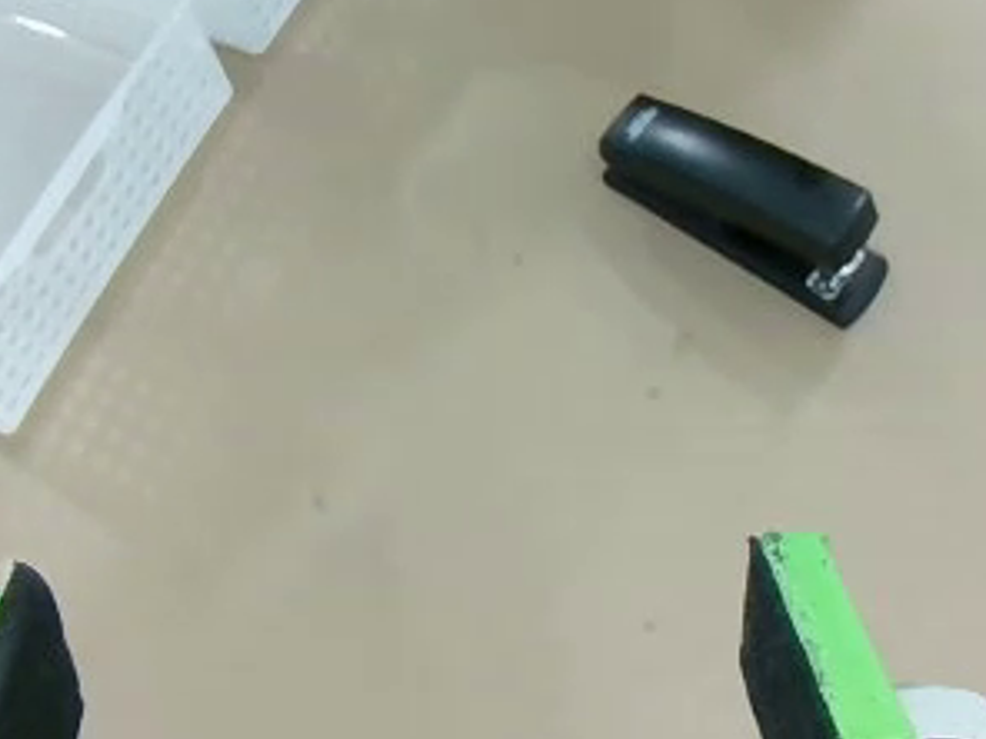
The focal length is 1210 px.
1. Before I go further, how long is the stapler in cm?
12
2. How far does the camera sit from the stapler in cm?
43
